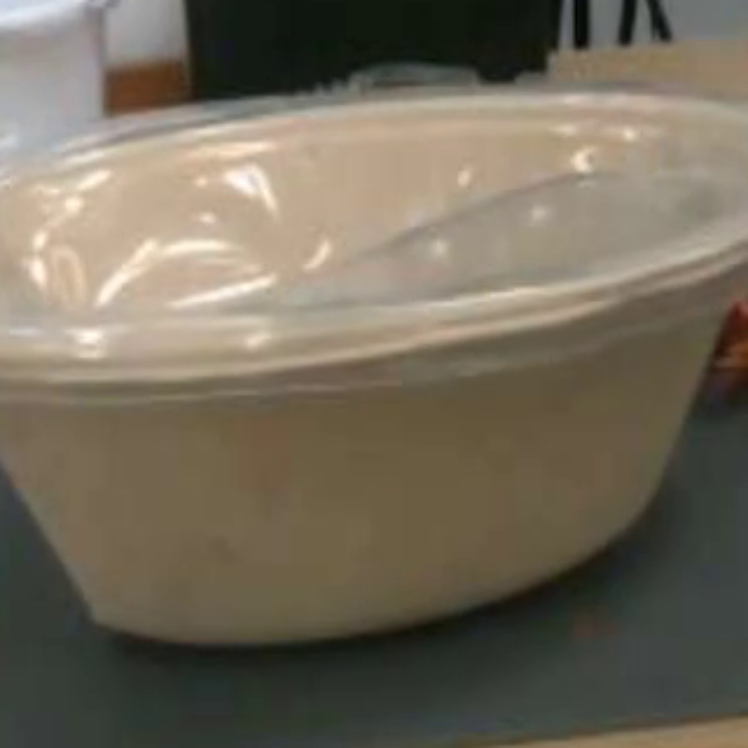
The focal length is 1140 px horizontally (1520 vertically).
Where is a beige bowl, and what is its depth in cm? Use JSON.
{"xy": [347, 382], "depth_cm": 17.3}
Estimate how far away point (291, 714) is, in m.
0.217
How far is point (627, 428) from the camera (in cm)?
21.8
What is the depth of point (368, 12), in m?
0.687
